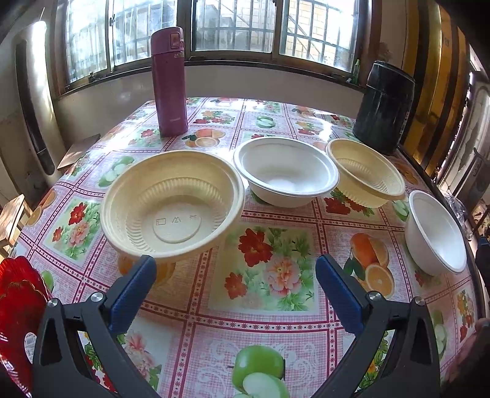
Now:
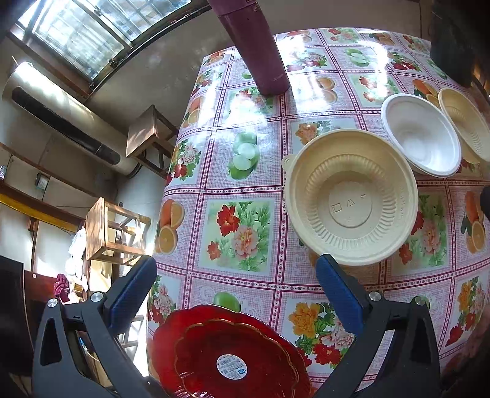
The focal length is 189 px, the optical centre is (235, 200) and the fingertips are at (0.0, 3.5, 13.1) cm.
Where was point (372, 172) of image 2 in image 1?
[210, 196]
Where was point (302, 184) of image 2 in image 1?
[130, 194]
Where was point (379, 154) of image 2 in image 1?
[216, 176]
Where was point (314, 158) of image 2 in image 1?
[150, 174]
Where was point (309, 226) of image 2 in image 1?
[123, 230]
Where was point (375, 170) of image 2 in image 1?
[213, 193]
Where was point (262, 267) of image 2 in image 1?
[80, 257]
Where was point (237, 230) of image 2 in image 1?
[78, 223]
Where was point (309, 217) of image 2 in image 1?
[129, 225]
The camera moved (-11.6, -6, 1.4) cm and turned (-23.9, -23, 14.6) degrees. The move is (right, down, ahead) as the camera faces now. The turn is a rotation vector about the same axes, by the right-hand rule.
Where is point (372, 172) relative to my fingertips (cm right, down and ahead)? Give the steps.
Match in image 1: (210, 196)
Lens distortion: too large to triangulate
Depth ≈ 17.2 cm
Right of the camera ≈ 15.6 cm
Down from the camera ≈ -3.3 cm
Offset = (right, down, depth) - fingertips = (15.6, -3.3, 17.2) - (0.0, 3.5, 13.1) = (15.6, -6.8, 4.1) cm
Between the fingers? no
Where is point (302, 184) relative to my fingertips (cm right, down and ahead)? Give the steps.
Match in image 1: (130, 194)
Lens distortion: too large to triangulate
Depth ≈ 18.9 cm
Right of the camera ≈ 7.0 cm
Down from the camera ≈ -1.7 cm
Offset = (right, down, depth) - fingertips = (7.0, -1.7, 18.9) - (0.0, 3.5, 13.1) = (7.0, -5.2, 5.8) cm
Between the fingers? no
